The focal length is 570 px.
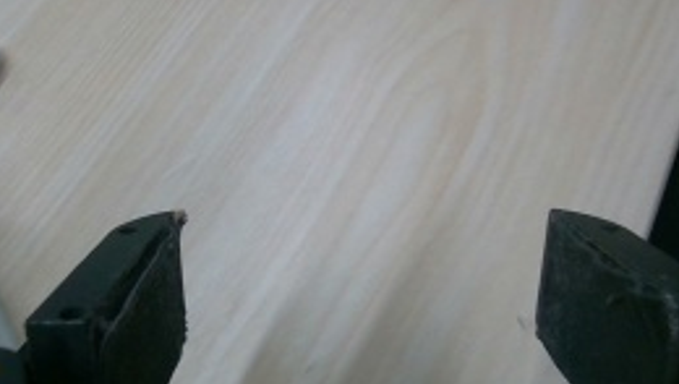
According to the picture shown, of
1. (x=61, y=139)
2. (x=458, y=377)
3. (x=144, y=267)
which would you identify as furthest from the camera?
(x=61, y=139)

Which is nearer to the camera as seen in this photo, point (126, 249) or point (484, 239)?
point (126, 249)

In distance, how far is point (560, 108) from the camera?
6.28 inches

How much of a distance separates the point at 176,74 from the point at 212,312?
2.92 inches

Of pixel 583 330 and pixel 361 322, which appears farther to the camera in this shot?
pixel 361 322

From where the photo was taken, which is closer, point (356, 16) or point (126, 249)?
point (126, 249)

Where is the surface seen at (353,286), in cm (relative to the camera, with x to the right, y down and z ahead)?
(0.3, 2.3, 13.8)

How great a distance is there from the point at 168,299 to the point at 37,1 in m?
0.143

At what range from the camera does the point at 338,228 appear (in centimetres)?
14.5

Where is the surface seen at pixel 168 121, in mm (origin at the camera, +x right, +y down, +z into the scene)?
(-49, -20, 161)

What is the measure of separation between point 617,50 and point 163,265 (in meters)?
0.145

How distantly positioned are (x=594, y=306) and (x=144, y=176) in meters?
0.116

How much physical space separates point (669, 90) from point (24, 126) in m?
0.184

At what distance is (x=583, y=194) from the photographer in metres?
0.148

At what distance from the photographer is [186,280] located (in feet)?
0.457

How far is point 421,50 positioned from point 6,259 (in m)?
0.128

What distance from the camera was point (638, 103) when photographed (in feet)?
0.524

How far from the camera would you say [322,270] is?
0.140 meters

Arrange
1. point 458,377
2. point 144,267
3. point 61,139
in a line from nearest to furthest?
point 144,267 < point 458,377 < point 61,139

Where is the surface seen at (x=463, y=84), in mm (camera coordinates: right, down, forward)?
(35, -30, 164)

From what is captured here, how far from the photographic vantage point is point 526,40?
0.171m

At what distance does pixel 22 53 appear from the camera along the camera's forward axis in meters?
0.174

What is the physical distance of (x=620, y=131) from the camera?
0.511 feet
